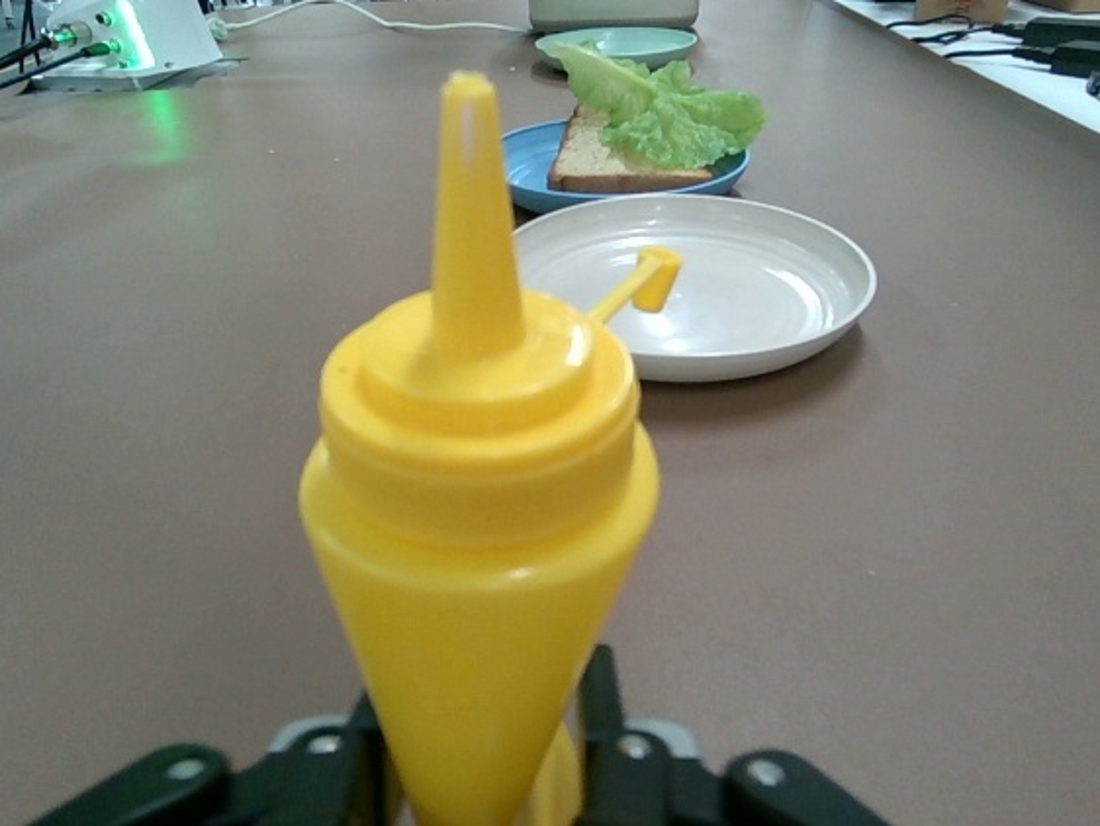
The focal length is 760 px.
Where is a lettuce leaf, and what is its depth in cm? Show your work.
Location: (680, 124)
Endpoints: (563, 64), (746, 148)
Span in pixels = √((746 − 563)² + (148 − 64)²) = 201 px
Physical span ≈ 15.7 cm
Depth = focal length × physical span / span in pixels = 760 × 15.7 / 201 = 59.4 cm
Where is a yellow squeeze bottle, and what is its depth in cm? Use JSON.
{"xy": [480, 478], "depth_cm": 7.5}
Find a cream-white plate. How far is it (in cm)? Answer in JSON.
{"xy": [772, 286], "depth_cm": 41.1}
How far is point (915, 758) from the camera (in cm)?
19.9
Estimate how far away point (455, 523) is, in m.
0.077
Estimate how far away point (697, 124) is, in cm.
55.8
